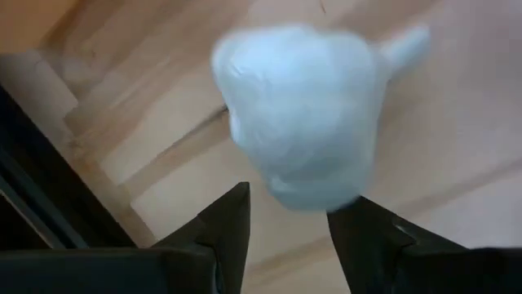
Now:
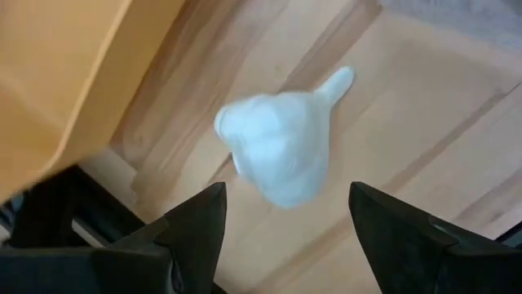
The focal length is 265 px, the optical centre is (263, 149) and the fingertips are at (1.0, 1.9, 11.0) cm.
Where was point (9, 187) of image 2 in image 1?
out of view
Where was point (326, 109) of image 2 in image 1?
[385, 80]
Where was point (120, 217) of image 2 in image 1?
[32, 154]
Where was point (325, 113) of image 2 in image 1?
[383, 84]
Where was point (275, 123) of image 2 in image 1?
[327, 75]
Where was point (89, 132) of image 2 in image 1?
out of view
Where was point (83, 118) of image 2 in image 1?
out of view
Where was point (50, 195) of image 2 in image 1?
out of view
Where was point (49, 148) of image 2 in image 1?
out of view
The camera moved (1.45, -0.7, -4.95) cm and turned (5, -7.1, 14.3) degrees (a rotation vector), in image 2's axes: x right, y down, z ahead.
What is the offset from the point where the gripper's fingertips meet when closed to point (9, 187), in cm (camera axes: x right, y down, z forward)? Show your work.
In image 1: out of view, so can't triangulate
Estimated depth: about 14.5 cm
Right of the camera: about -14.1 cm
Down from the camera: about 2.1 cm
Offset = (right, down, depth) - fingertips = (-14.1, 2.1, 14.5) - (1.0, 1.9, 11.0) = (-15.1, 0.2, 3.5) cm
Between the fingers? no
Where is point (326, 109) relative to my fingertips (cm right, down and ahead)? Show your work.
In image 1: (385, 80)
Lens distortion: small
Corrected for the turn = (385, 80) rotated by (-5, 7.1, -14.3) degrees = (404, 67)
Parallax in x = 404 - 326 = 78 px
Pixels from centre = 404 - 263 = 141 px
Depth = (focal length * move right - pixels from centre * move ahead) / parallax = (265 * 1.45 - 141 * (-4.95)) / 78 = (384.25 - (-697.95)) / 78 = 1082.2 / 78 = 13.9 cm
Right of the camera = (x - centre x) * depth / focal length = (326 - 263) * 13.9 / 265 = 3.3 cm
Down from the camera = (y - centre y) * depth / focal length = (109 - 149) * 13.9 / 265 = -2.1 cm
Offset = (right, down, depth) - fingertips = (3.3, -2.1, 13.9) - (1.0, 1.9, 11.0) = (2.3, -4.0, 2.9) cm
Between the fingers? no
